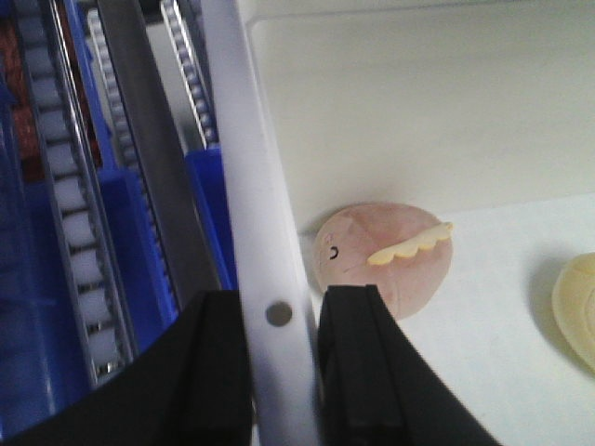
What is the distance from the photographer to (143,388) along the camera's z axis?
2.80 inches

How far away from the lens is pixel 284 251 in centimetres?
10.4

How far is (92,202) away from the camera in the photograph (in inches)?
15.15

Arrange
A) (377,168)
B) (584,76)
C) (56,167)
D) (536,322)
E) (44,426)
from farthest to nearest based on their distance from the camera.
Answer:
1. (56,167)
2. (536,322)
3. (377,168)
4. (584,76)
5. (44,426)

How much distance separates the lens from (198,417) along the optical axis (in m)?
0.070

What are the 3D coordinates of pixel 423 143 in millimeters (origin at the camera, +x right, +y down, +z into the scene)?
(84, -37, 284)

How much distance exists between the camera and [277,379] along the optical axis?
0.090m

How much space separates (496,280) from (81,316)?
0.322m

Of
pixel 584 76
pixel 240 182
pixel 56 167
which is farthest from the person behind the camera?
pixel 56 167

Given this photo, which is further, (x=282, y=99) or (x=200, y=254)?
(x=200, y=254)

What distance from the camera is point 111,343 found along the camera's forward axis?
35.7 cm

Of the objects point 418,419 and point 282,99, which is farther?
point 282,99

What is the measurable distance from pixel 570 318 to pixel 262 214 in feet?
0.977

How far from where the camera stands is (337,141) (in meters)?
0.265

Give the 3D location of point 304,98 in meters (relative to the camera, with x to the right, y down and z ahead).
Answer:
(0.009, -0.052, 0.225)

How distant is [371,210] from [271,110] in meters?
0.122

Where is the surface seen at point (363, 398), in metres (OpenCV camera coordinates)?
(0.012, 0.030, 0.070)

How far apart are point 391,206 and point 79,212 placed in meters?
0.252

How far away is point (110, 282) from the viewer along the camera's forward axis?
369 mm

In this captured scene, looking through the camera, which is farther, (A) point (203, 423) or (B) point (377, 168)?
(B) point (377, 168)

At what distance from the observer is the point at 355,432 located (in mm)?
66

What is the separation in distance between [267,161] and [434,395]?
7.0 centimetres

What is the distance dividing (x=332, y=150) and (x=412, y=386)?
207 millimetres
